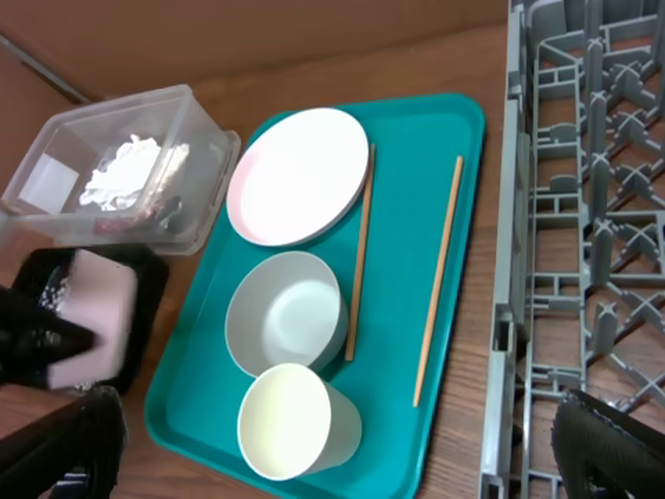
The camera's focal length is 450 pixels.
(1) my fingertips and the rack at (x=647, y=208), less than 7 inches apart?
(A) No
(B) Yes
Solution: A
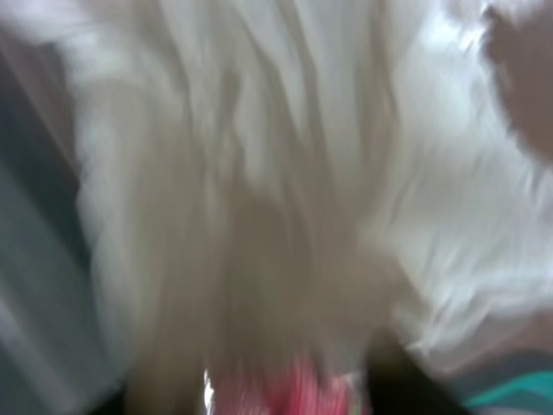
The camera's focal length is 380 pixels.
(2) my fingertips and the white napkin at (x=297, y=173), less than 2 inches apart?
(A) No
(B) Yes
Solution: A
